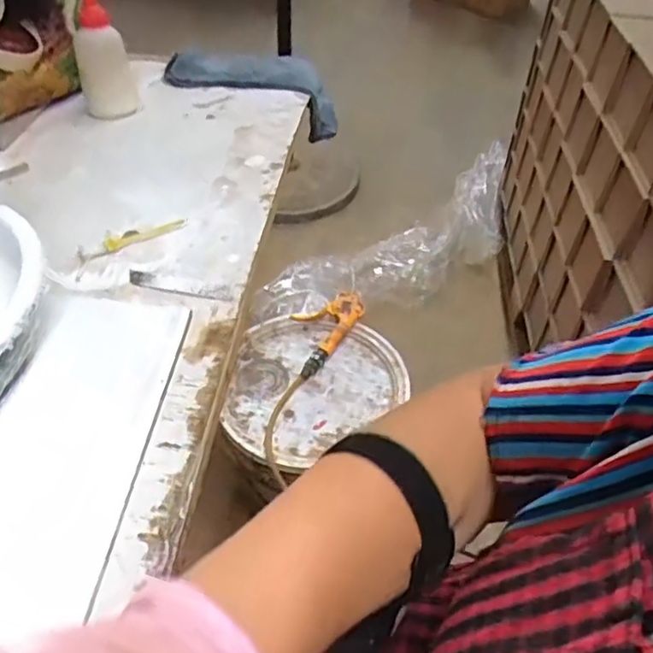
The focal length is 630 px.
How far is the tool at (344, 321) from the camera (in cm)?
104.5
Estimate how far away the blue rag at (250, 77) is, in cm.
88.1
